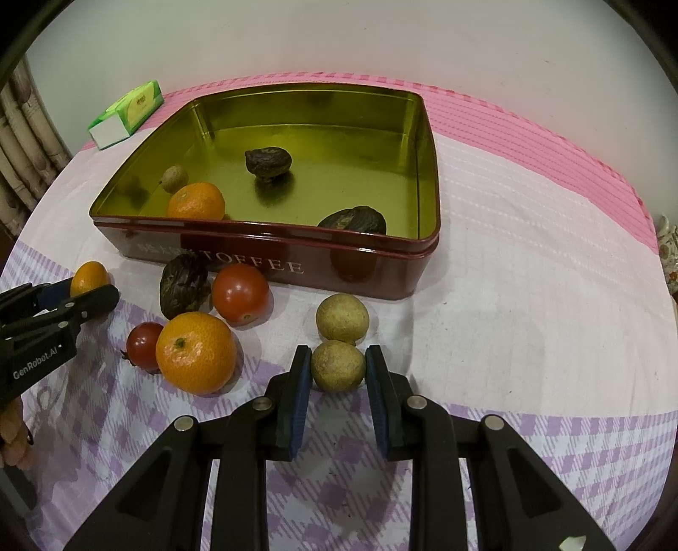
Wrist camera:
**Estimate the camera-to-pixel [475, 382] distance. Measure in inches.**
4.6 inches

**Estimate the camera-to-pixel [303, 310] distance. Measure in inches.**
5.5 inches

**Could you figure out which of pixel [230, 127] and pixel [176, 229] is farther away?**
Pixel [230, 127]

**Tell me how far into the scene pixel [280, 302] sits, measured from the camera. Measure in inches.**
5.6 inches

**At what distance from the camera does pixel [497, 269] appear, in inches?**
5.9 inches

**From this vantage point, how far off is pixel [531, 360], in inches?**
4.7 inches

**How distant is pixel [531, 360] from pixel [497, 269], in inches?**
2.5 inches

